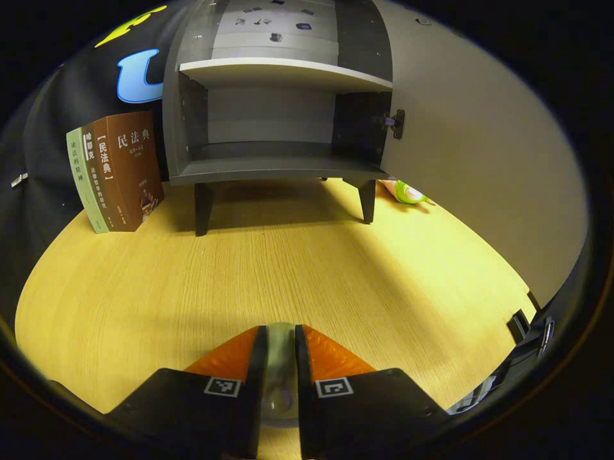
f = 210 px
whether the point at (x=145, y=253) is farther from the viewer than the cabinet at (x=275, y=121) Answer: No.
What's the depth to the bench at (x=256, y=268)? Answer: 0.282 m.
Which is more close to camera, the point at (x=157, y=123) or the point at (x=114, y=301)? Answer: The point at (x=114, y=301).
Distance from camera: which is greater, the point at (x=386, y=135) or the point at (x=220, y=211)? Answer: The point at (x=220, y=211).
Say how far the cabinet at (x=275, y=121) is from the bench at (x=256, y=268). Answer: 0.413 m.
Using depth, how far is the point at (x=401, y=337) from the point at (x=114, y=301)? Answer: 0.394 m.
